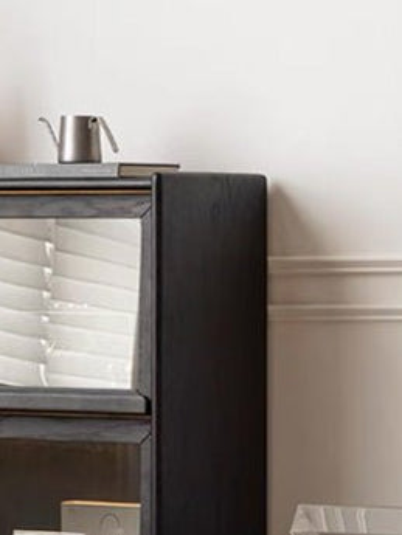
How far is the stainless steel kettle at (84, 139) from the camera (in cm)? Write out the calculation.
Opposite edges: (38, 117), (119, 150)
Actual size: about 15.4 cm
Size in the image = sqrt((119 - 38)^2 + (150 - 117)^2) = 87 px
Focal length: about 3400 px
Distance from the camera = focal length * actual size / size in the image = 3400 * 15.4 / 87 = 601.8 cm
